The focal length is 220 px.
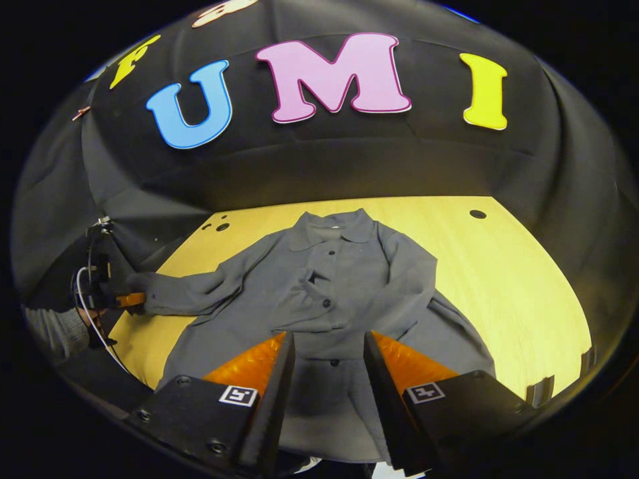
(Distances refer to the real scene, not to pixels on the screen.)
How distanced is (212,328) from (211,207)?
0.632m

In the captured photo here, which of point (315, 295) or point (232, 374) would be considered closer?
point (232, 374)

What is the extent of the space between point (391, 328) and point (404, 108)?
56.6 centimetres

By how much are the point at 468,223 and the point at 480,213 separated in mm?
95

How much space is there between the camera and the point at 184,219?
0.826 m

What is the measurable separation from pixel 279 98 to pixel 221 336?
0.638 m

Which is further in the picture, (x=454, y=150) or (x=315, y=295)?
(x=454, y=150)

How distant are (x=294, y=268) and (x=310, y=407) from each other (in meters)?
0.336

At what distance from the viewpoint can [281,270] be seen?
48.5 cm

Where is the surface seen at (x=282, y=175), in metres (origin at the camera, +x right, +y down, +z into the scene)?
(-0.121, -0.236, 0.666)

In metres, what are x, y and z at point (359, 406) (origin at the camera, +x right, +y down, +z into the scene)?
(0.051, 0.241, 0.190)

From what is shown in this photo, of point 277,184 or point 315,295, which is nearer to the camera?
point 315,295

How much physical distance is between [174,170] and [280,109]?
0.488 m

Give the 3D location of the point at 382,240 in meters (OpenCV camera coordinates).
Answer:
(0.148, 0.002, 0.488)

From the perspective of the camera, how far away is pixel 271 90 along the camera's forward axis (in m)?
0.422

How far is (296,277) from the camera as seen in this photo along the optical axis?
0.341 m

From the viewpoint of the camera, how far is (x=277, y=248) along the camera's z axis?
1.847ft

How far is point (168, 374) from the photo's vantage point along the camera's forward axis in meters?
0.231

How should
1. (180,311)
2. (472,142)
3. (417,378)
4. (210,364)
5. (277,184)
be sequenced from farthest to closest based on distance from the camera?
(277,184), (472,142), (180,311), (210,364), (417,378)

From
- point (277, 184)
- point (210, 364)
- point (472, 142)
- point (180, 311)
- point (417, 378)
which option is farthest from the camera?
point (277, 184)

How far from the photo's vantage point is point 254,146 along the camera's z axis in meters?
0.570

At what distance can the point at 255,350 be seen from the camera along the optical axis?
4.45 inches

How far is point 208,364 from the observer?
0.878 ft
